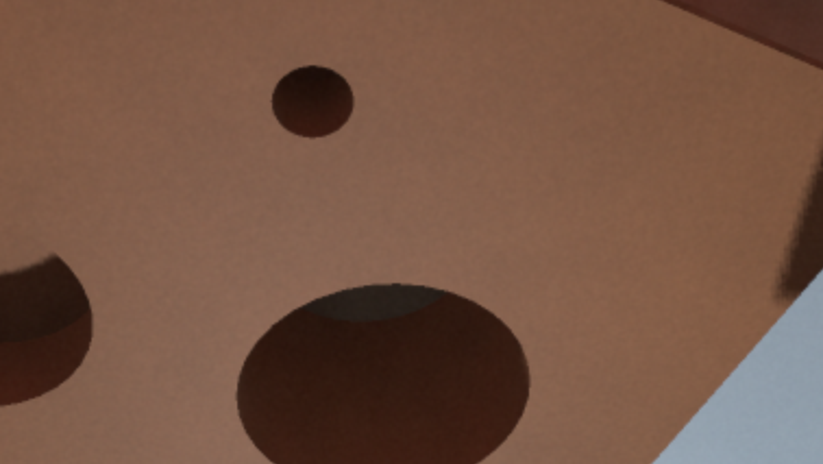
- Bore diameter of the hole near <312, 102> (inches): 0.3
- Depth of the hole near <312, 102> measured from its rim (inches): 0.4
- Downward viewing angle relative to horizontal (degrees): 53
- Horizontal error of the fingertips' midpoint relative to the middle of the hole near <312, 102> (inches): 1.6
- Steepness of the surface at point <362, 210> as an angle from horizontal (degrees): 0
